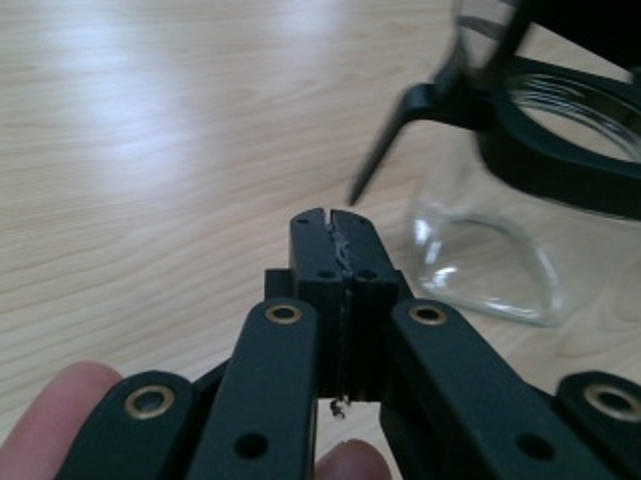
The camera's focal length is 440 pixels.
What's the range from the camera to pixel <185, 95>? 258 mm
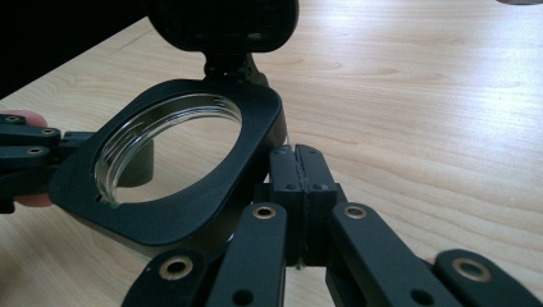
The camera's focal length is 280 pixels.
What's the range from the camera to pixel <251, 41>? 112 mm
